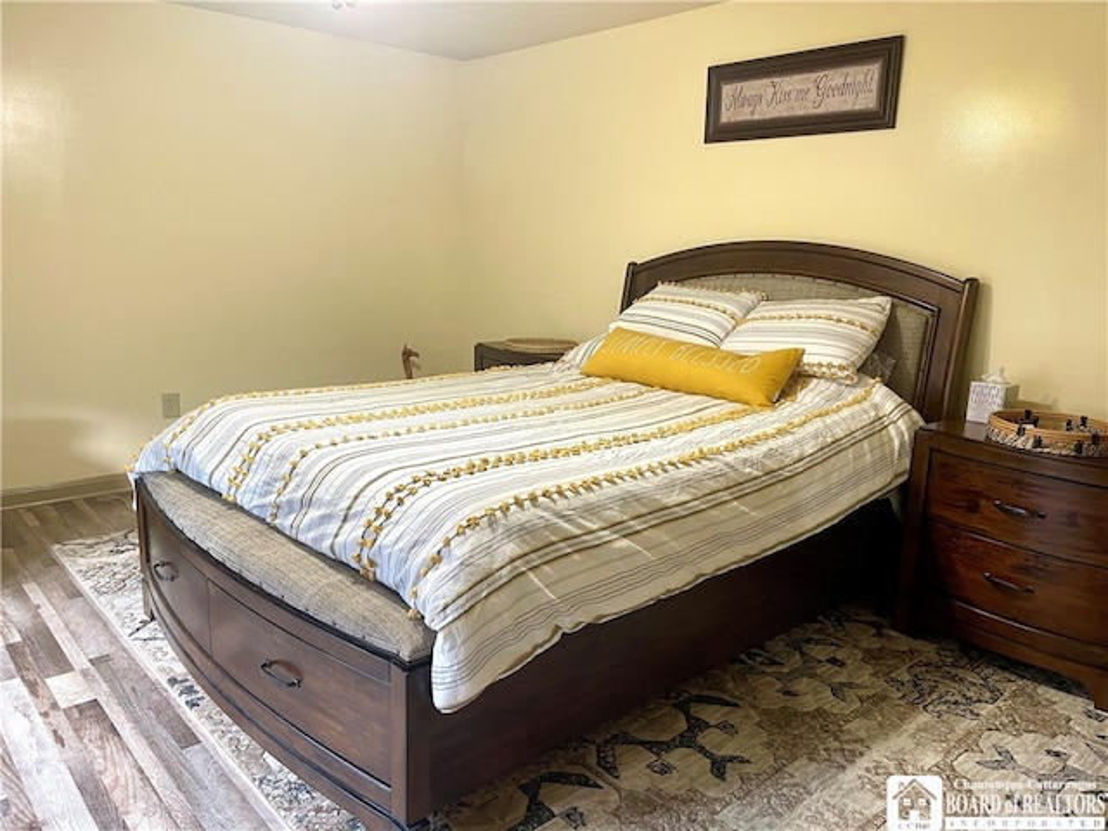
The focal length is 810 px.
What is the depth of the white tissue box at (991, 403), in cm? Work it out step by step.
Edge pixels: (966, 401), (1017, 401)
Real size ≈ 16.3 cm
Size in the image = 1017 − 966 = 51 px
Distance from the camera = focal length × real size / size in the image = 810 × 16.3 / 51 = 258.9 cm
